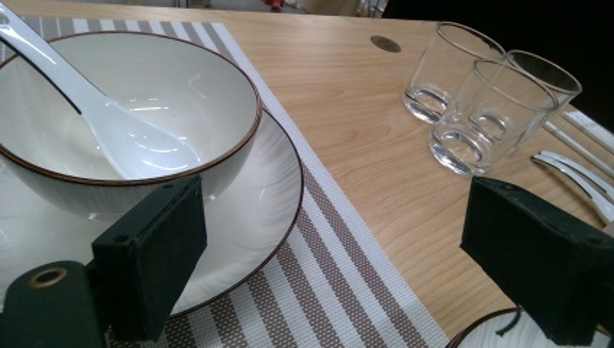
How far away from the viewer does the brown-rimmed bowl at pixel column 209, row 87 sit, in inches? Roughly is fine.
8 in, roughly.
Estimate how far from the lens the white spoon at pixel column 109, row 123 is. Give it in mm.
It's 163 mm away.
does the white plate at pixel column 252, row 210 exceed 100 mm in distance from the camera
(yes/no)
Yes
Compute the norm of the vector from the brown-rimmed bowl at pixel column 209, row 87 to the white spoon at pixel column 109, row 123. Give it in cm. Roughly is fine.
Approximately 6 cm.
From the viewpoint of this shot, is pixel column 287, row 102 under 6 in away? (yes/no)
No
